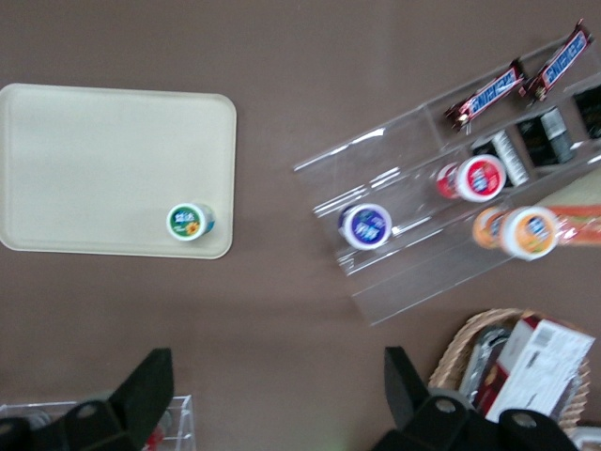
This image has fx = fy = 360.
| forward reach from the fingertips to the green gum located at 187,220 | 36.8 cm |
| the green gum located at 187,220 L/R of the fingertips | Left |
| Up/down (gripper camera) from the gripper axis to the green gum located at 187,220 | Up |
